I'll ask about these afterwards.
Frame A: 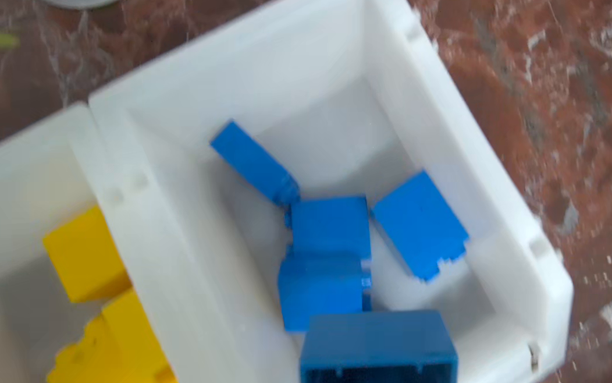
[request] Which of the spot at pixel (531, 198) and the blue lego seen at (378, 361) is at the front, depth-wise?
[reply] blue lego seen at (378, 361)
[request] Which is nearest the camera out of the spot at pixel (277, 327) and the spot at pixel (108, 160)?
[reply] spot at pixel (108, 160)
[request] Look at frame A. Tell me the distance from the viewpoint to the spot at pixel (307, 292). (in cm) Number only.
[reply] 18.5
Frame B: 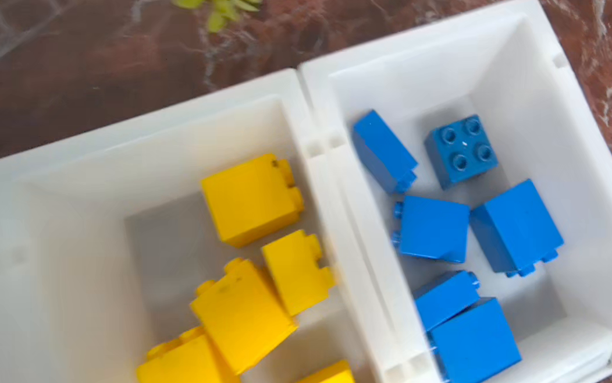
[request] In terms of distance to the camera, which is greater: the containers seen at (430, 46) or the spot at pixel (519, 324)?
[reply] spot at pixel (519, 324)
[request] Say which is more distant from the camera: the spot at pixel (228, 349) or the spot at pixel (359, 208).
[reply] spot at pixel (228, 349)
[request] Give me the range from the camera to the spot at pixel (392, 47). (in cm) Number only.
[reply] 17.1
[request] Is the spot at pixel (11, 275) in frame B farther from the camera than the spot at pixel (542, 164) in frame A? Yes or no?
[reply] no
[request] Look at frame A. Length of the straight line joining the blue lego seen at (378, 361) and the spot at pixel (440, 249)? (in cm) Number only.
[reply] 11.1
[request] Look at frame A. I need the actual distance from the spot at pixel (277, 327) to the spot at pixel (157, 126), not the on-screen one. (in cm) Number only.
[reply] 9.8
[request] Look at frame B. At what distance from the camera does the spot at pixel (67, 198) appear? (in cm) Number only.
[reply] 19.4
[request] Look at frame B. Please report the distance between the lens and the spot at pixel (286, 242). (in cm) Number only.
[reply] 18.7
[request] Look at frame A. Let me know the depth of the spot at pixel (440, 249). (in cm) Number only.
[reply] 17.5
